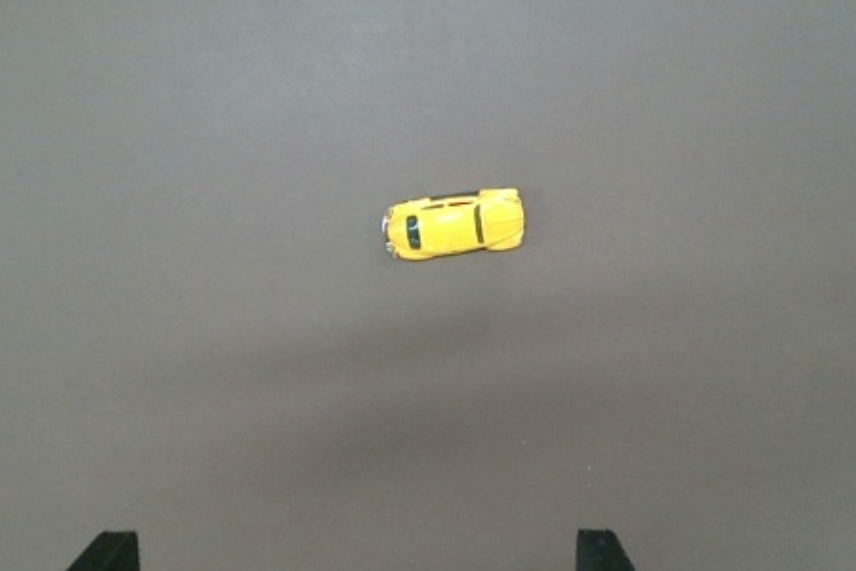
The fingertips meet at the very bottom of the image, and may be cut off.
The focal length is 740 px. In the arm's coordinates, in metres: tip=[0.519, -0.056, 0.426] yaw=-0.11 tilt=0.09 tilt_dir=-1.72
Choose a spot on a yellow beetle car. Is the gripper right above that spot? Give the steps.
Yellow beetle car: pixel (474, 220)
Going straight down, the gripper lands at: (395, 249)
Offset right in the image ≈ 0.060 m
Offset up in the image ≈ 0.023 m
Image right, in the arm's axes = (cos(yaw), sin(yaw)) = (cos(-0.11), sin(-0.11)) = (0.994, -0.110)
Image up, in the arm's axes = (-sin(yaw), cos(yaw)) = (0.110, 0.994)
Move = offset right · image right + offset up · image up = 0.060 · (0.994, -0.110) + 0.023 · (0.110, 0.994) = (0.062, 0.016) m
Goal = tip + move = (0.519, -0.056) + (0.062, 0.016) = (0.581, -0.040) m
Length of the move = √(0.062² + 0.016²) = 0.064 m
Lined up (within 0.02 m)? 0.064 ≥ 0.02, so no
